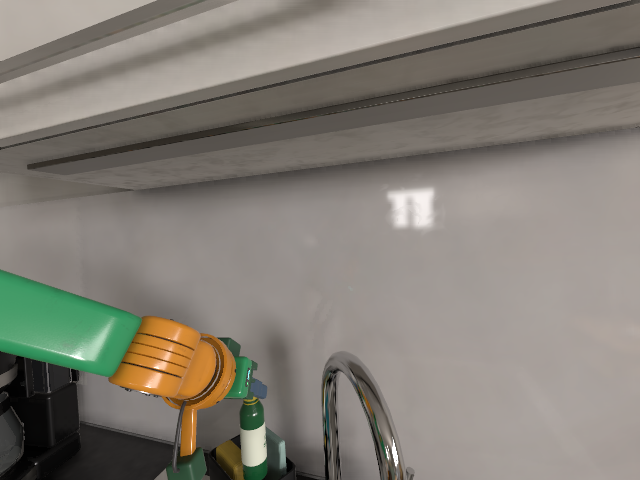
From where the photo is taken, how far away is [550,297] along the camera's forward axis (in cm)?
43.5

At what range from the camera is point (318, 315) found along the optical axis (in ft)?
1.817

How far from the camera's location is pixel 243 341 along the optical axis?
609 millimetres

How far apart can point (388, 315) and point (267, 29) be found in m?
0.436

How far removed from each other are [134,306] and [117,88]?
582 mm

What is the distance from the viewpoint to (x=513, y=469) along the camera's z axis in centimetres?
46.0

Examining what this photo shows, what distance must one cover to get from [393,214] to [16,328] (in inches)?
17.90

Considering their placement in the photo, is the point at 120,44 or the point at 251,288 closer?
the point at 120,44

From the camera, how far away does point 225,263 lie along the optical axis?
616 millimetres

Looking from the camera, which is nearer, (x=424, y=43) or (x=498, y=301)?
(x=424, y=43)

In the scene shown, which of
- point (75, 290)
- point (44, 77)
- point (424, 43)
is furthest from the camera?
point (75, 290)

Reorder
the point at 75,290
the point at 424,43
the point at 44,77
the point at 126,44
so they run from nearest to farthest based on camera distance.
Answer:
the point at 424,43 → the point at 126,44 → the point at 44,77 → the point at 75,290

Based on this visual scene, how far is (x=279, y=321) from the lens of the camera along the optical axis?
0.581 meters

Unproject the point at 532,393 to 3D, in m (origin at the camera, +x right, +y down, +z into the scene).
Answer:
(0.317, 0.229, 0.448)

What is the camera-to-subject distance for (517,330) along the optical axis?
451 mm

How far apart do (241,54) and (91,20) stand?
16.9 cm

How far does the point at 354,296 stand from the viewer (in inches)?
20.87

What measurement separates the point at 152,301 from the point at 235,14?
25.13 inches

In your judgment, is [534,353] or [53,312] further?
[534,353]

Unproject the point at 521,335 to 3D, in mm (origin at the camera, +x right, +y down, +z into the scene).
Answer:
(301, 143, 449)

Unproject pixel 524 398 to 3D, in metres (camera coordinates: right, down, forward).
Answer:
(0.307, 0.238, 0.451)

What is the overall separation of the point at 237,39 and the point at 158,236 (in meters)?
0.554

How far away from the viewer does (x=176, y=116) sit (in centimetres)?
28.7
